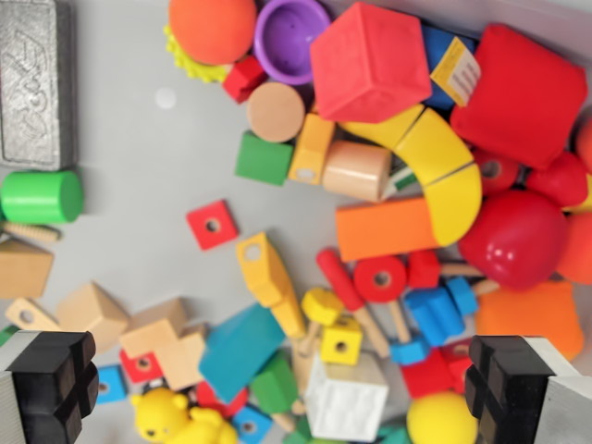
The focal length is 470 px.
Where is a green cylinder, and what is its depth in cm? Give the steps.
Pixel: (35, 198)
Endpoints: (41, 172), (41, 224)
Apparent size = 224 − 172 = 52 px
Physical size ≈ 4.1 cm
Distance = focal length × physical size ÷ apparent size = 470 × 4.1 ÷ 52 = 37.1 cm
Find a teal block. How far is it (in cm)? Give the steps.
Pixel: (243, 342)
Endpoints: (217, 327), (259, 369)
Apparent size = √((259 − 217)² + (369 − 327)²) = 59 px
Physical size ≈ 5.3 cm
Distance = focal length × physical size ÷ apparent size = 470 × 5.3 ÷ 59 = 42.2 cm
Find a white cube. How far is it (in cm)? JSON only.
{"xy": [346, 395], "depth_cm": 39.7}
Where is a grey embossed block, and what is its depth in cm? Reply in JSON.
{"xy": [38, 125], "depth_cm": 36.9}
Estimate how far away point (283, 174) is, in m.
0.369
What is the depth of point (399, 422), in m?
0.470
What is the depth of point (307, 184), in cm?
40.6
